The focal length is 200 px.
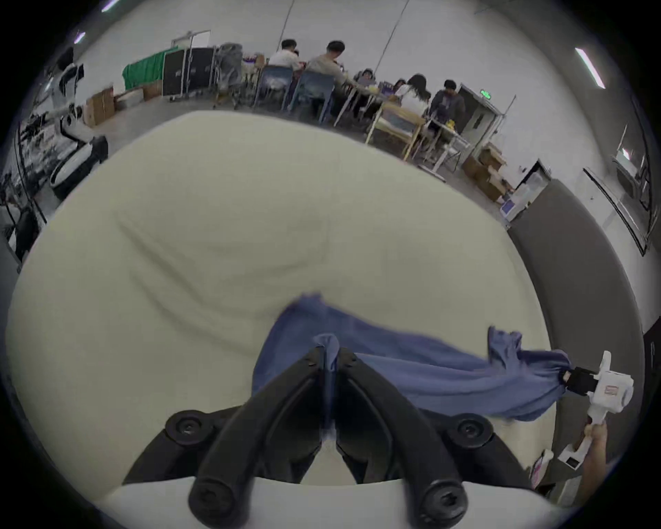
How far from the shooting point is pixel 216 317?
22.2 centimetres

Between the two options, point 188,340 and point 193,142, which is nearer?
point 188,340

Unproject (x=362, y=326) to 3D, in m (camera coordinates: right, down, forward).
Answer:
(0.034, 0.067, 0.205)

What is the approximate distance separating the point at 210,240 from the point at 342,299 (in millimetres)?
237

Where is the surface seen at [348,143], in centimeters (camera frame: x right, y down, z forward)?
(7.5, -51.9, 73.1)

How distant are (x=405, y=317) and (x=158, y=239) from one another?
1.466ft

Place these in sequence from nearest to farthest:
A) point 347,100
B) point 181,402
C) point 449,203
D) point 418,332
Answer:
point 181,402, point 418,332, point 449,203, point 347,100

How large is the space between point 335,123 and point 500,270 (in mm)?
2964

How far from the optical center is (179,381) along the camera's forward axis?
161 mm

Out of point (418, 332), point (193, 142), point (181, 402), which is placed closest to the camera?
point (181, 402)

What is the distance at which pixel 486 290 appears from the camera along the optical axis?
1.423 ft

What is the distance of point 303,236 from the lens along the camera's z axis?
347 millimetres

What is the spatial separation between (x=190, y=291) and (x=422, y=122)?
2559 millimetres

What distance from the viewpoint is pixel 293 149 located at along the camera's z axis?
556 mm

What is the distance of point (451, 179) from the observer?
2934mm

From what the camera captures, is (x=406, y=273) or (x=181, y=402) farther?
(x=406, y=273)

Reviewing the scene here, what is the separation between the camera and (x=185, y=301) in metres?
0.218

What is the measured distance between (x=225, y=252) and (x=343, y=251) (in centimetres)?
20.3

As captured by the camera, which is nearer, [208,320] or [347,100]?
[208,320]

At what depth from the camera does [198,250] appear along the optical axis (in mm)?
266

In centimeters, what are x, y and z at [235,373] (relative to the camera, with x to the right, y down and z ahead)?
(-11.3, 12.9, 19.3)

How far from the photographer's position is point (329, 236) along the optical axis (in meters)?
0.366

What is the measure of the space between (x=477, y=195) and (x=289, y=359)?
4.575 metres
